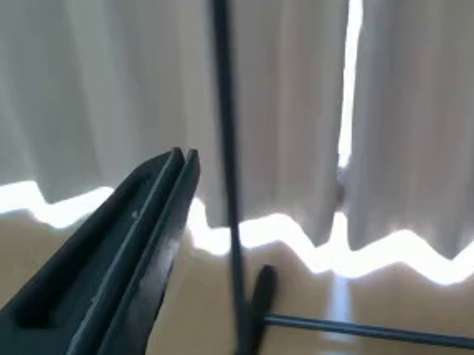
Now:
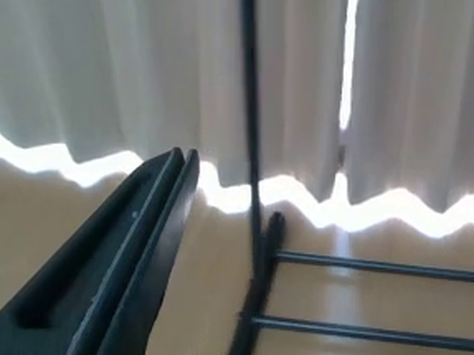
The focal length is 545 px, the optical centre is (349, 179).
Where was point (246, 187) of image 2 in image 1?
[227, 232]
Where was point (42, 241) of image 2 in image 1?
[1, 299]
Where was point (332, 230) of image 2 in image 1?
[330, 278]
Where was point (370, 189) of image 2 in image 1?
[373, 231]
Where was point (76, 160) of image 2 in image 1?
[48, 200]
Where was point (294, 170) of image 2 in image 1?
[289, 208]
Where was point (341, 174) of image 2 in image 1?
[340, 213]
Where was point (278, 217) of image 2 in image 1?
[267, 272]
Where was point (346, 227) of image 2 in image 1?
[345, 273]
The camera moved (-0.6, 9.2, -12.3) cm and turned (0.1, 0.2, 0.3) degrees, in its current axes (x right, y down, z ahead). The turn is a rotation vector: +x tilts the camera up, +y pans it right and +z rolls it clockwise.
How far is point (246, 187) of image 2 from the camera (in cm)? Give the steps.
In image 1: (227, 232)
Lens distortion: small
With the camera's turn undone = (227, 232) rotated by (-0.1, -0.2, -0.3) degrees = (225, 234)
Disparity in y = 234 − 187 = 47 px
Pixels from centre = 234 − 179 = 55 px
Depth = (focal length × move down − pixels from centre × move ahead) / disparity = (545 × 9.2 − 55 × (-12.3)) / 47 = (5014 − (-676.5)) / 47 = 5690.5 / 47 = 121.1 cm
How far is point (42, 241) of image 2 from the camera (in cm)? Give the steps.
In image 1: (1, 299)
Lens distortion: small
With the camera's turn undone = (1, 299) rotated by (-0.1, -0.2, -0.3) degrees = (-1, 302)
Disparity in y = 302 − 241 = 61 px
Pixels from centre = 302 − 179 = 123 px
Depth = (focal length × move down − pixels from centre × move ahead) / disparity = (545 × 9.2 − 123 × (-12.3)) / 61 = (5014 − (-1512.9)) / 61 = 6526.9 / 61 = 107.0 cm
